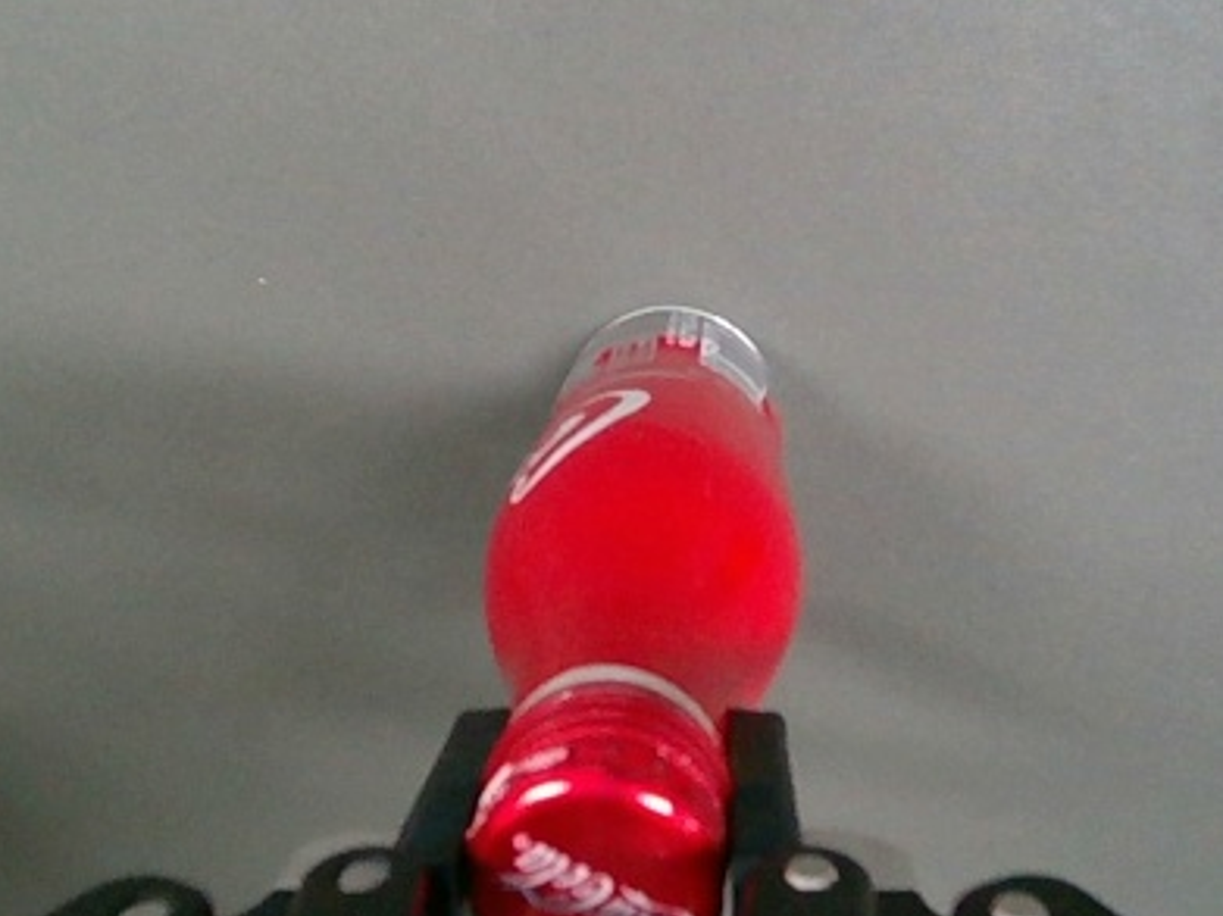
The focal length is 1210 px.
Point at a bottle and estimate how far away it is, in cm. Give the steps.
Location: (645, 551)
Edge pixels: (494, 640), (781, 660)
Size in the image = √((781 - 494)² + (660 - 640)²) = 288 px
Real size ≈ 4.2 cm
Distance = focal length · real size / size in the image = 1210 · 4.2 / 288 = 17.6 cm
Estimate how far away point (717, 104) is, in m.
0.284
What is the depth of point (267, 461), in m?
0.307
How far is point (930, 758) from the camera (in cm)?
31.9
